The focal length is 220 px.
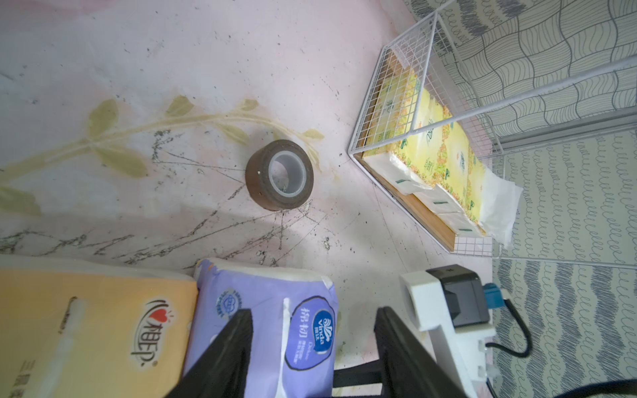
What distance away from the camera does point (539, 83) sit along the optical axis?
536mm

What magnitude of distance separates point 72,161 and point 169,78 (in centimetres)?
8.0

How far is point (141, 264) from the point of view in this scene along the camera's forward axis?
0.15 m

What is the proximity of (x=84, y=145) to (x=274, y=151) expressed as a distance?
119 millimetres

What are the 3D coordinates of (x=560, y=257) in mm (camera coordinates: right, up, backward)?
(598, -135, -567)

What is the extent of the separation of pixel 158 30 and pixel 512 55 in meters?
0.66

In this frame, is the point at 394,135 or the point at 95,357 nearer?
the point at 95,357

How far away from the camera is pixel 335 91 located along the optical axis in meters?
0.27

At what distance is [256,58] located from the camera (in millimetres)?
210

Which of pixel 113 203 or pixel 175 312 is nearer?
pixel 175 312

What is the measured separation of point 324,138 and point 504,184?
0.37 meters

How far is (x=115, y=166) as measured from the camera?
0.14 m

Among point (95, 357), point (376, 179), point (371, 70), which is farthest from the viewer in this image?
point (371, 70)

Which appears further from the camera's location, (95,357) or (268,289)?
(268,289)

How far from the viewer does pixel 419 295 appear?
183mm

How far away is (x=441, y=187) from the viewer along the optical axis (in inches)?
11.78

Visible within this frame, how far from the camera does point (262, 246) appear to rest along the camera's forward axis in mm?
200

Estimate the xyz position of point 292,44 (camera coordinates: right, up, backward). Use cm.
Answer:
(-2.8, 15.7, -23.9)

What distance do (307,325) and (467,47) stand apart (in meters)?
0.62

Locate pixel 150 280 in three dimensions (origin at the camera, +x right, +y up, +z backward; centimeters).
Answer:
(-8.7, -3.9, -11.5)

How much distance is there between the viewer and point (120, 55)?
14.6cm

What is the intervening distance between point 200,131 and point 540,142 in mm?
898

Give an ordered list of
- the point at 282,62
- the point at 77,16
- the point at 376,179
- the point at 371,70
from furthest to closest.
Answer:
the point at 371,70 → the point at 376,179 → the point at 282,62 → the point at 77,16
